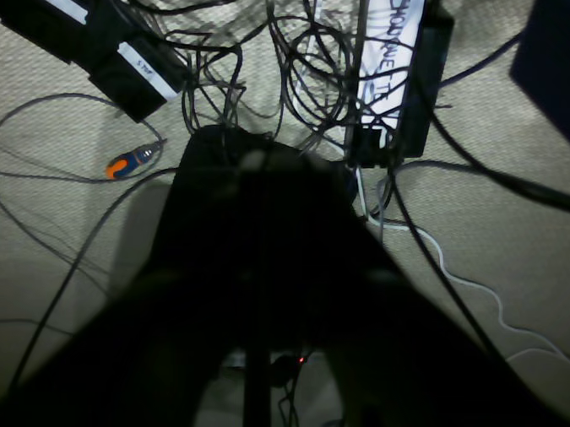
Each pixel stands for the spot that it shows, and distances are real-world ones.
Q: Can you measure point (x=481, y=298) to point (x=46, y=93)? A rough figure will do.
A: 94 cm.
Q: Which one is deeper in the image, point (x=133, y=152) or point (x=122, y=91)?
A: Point (x=133, y=152).
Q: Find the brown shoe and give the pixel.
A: I don't see the brown shoe anywhere in the frame.
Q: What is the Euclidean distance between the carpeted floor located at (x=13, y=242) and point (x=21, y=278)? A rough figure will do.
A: 10 cm.
